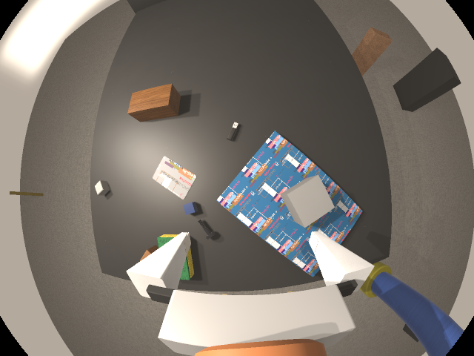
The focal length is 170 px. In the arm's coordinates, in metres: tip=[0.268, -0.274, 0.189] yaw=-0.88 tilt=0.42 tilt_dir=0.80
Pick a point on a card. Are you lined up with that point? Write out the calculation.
Card: at (174, 177)
Where the gripper would land: (250, 215)
Error right in the image ≈ -0.149 m
Error up in the image ≈ 0.068 m
Image right, in the arm's axes = (cos(yaw), sin(yaw)) = (cos(-0.88), sin(-0.88)) = (0.637, -0.771)
Image up, in the arm's axes = (-sin(yaw), cos(yaw)) = (0.771, 0.637)
Move = error right × image right + error up × image up = -0.149 × (0.637, -0.771) + 0.068 × (0.771, 0.637) = (-0.042, 0.158) m
New position = tip + move = (0.268, -0.274) + (-0.042, 0.158) = (0.226, -0.116) m
Distance to move = √((-0.042)² + 0.158²) = 0.163 m
Lined up (within 0.02 m)? 0.163 ≥ 0.02, so no
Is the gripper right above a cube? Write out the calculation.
Cube: at (307, 201)
Where the gripper would land: (250, 215)
Error right in the image ≈ 0.085 m
Error up in the image ≈ 0.026 m
Image right, in the arm's axes = (cos(yaw), sin(yaw)) = (cos(-0.88), sin(-0.88)) = (0.637, -0.771)
Image up, in the arm's axes = (-sin(yaw), cos(yaw)) = (0.771, 0.637)
Move = error right × image right + error up × image up = 0.085 × (0.637, -0.771) + 0.026 × (0.771, 0.637) = (0.074, -0.049) m
New position = tip + move = (0.268, -0.274) + (0.074, -0.049) = (0.342, -0.323) m
Distance to move = √(0.074² + (-0.049)²) = 0.089 m
Lined up (within 0.02 m)? 0.089 ≥ 0.02, so no
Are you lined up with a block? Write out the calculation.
Block: at (155, 103)
Where the gripper would land: (250, 215)
Error right in the image ≈ -0.183 m
Error up in the image ≈ 0.211 m
Image right, in the arm's axes = (cos(yaw), sin(yaw)) = (cos(-0.88), sin(-0.88)) = (0.637, -0.771)
Image up, in the arm's axes = (-sin(yaw), cos(yaw)) = (0.771, 0.637)
Move = error right × image right + error up × image up = -0.183 × (0.637, -0.771) + 0.211 × (0.771, 0.637) = (0.046, 0.275) m
New position = tip + move = (0.268, -0.274) + (0.046, 0.275) = (0.314, 0.001) m
Distance to move = √(0.046² + 0.275²) = 0.279 m
Lined up (within 0.02 m)? 0.279 ≥ 0.02, so no
